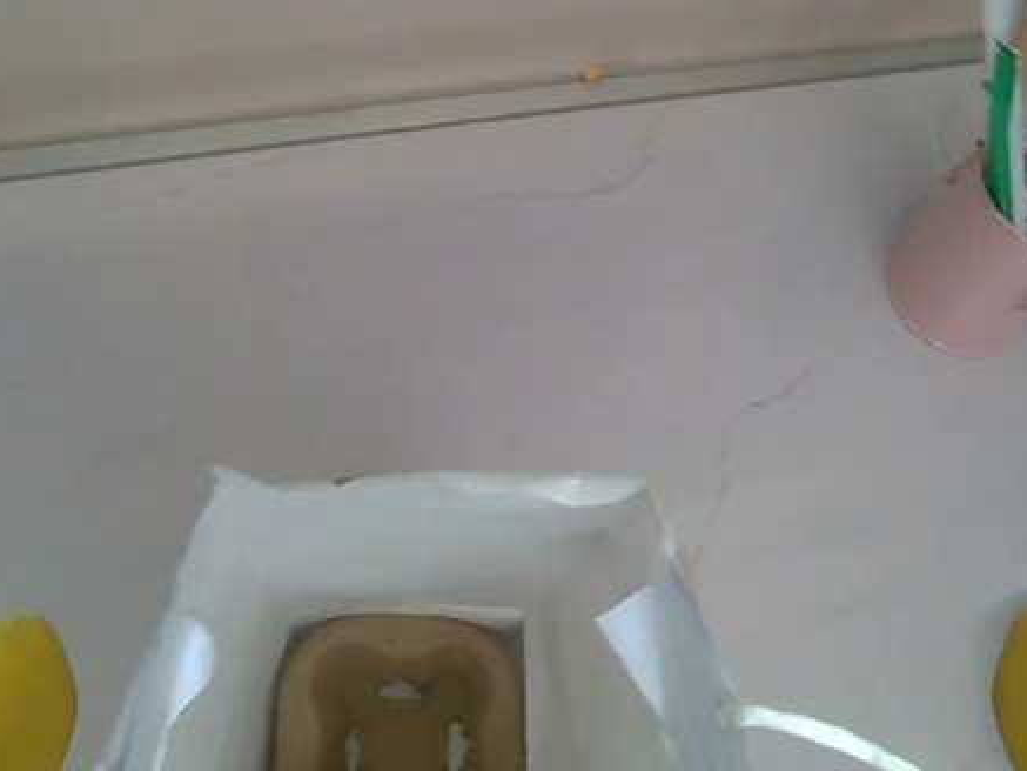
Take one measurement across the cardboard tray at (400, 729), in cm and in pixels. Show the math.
Actual size ~ 10.9 cm
Edge pixels: (271, 748), (525, 748)
Size in the image = 525 - 271 = 254 px
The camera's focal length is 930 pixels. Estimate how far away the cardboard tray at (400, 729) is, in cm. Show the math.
Distance from the camera = focal length * actual size / size in the image = 930 * 10.9 / 254 = 39.9 cm
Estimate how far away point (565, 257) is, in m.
0.577
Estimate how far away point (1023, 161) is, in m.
0.479
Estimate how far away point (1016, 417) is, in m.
0.557
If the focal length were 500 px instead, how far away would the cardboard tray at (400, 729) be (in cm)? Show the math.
Distance from the camera = focal length * actual size / size in the image = 500 * 10.9 / 254 = 21.5 cm
